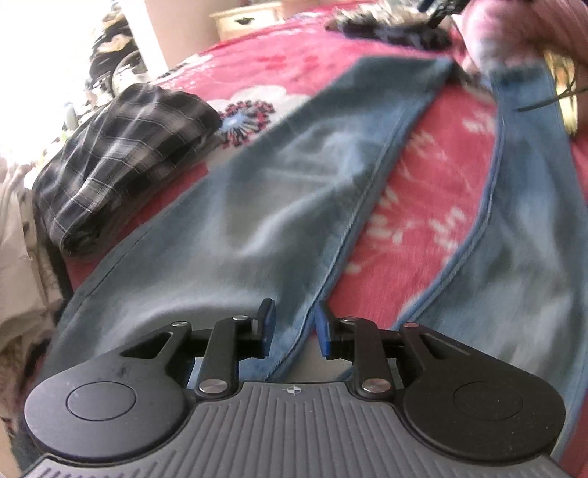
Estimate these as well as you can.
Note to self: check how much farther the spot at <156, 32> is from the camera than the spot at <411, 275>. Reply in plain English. My estimate is 0.919 m.
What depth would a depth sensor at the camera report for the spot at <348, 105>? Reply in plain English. Close to 0.313 m.
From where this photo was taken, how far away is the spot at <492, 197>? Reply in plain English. Approximately 0.208 m.
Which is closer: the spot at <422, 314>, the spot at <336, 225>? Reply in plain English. The closer one is the spot at <422, 314>.
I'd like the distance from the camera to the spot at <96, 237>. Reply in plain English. Maybe 0.231 m.
